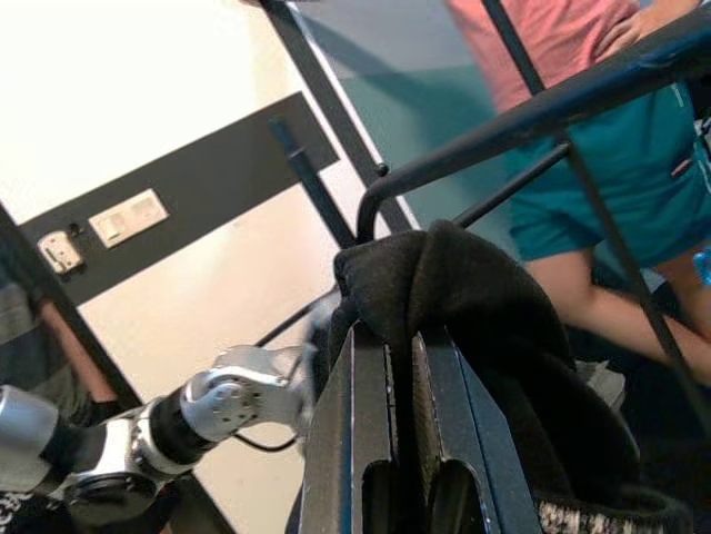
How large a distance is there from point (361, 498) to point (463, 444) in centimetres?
1.7

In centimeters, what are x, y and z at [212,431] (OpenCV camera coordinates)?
(-10.7, 13.1, 34.7)

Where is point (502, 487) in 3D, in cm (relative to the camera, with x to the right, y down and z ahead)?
(2.1, 3.1, 6.1)

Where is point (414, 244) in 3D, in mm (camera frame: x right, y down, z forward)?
(14, -4, 100)

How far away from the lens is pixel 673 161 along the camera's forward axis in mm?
839

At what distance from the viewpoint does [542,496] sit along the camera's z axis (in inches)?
3.66

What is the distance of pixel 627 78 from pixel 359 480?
5.24 inches

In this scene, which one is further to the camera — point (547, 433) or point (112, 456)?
point (112, 456)

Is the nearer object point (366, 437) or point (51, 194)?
point (366, 437)

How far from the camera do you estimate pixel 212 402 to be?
0.337m

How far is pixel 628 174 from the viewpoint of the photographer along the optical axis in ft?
2.750

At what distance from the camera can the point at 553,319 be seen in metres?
0.112

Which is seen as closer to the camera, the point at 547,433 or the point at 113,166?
the point at 547,433

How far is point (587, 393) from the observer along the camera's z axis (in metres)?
0.109

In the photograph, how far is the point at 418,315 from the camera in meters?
0.089

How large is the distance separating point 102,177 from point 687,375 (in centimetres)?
118.8

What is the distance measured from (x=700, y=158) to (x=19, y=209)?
1402 mm

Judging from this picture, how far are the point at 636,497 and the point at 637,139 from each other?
904 mm

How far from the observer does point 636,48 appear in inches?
4.95

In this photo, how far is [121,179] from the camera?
3.487 feet

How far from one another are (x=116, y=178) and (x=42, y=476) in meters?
0.880

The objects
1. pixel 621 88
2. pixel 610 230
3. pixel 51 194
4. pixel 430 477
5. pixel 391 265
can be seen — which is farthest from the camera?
pixel 51 194

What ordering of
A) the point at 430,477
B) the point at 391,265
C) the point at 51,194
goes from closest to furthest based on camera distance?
1. the point at 430,477
2. the point at 391,265
3. the point at 51,194
